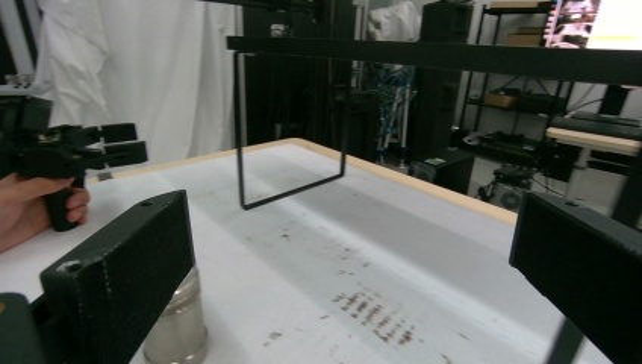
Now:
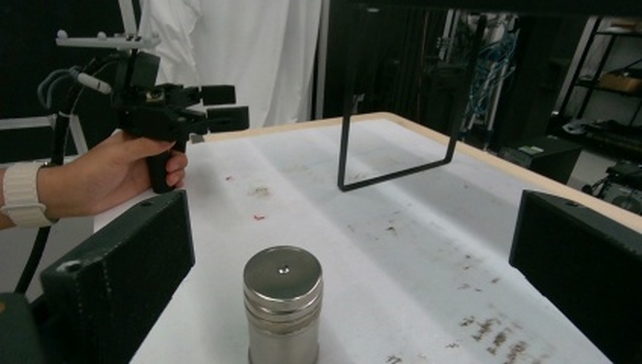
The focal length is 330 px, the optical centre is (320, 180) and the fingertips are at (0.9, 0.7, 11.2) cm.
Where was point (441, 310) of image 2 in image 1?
[319, 292]
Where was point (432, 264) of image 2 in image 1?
[316, 259]
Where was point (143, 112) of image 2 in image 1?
[36, 154]
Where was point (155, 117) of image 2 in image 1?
[49, 157]
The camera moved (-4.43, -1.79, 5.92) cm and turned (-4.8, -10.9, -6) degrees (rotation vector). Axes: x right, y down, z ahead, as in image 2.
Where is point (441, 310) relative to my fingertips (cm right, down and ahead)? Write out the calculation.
In image 1: (319, 292)
Lens distortion: small
Without the rotation = (319, 292) rotated by (4.8, 10.9, 6) degrees = (371, 266)
Disparity in x = 371 − 441 = -70 px
Pixels from centre = 371 − 320 = 51 px
Depth = (focal length × move right − pixels from centre × move ahead) ÷ disparity = (330 × (-4.43) − 51 × 5.92) ÷ (-70) = (-1461.9 − 301.92) ÷ (-70) = -1763.82 ÷ (-70) = 25.2 cm
Right of the camera = (x − centre x) × depth ÷ focal length = (441 − 320) × 25.2 ÷ 330 = 9.2 cm
Down from the camera = (y − centre y) × depth ÷ focal length = (310 − 180) × 25.2 ÷ 330 = 9.9 cm
Offset = (right, down, depth) − fingertips = (9.2, 9.9, 25.2) − (0.9, 0.7, 11.2) = (8.3, 9.2, 14.0) cm
Between the fingers? no
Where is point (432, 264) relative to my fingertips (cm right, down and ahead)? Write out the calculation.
In image 1: (316, 259)
Lens distortion: small
Without the rotation = (316, 259) rotated by (4.8, 10.9, 6) degrees = (372, 234)
Disparity in x = 372 − 432 = -60 px
Pixels from centre = 372 − 320 = 52 px
Depth = (focal length × move right − pixels from centre × move ahead) ÷ disparity = (330 × (-4.43) − 52 × 5.92) ÷ (-60) = (-1461.9 − 307.84) ÷ (-60) = -1769.74 ÷ (-60) = 29.5 cm
Right of the camera = (x − centre x) × depth ÷ focal length = (432 − 320) × 29.5 ÷ 330 = 10.0 cm
Down from the camera = (y − centre y) × depth ÷ focal length = (264 − 180) × 29.5 ÷ 330 = 7.5 cm
Offset = (right, down, depth) − fingertips = (10.0, 7.5, 29.5) − (0.9, 0.7, 11.2) = (9.1, 6.8, 18.3) cm
Between the fingers? no
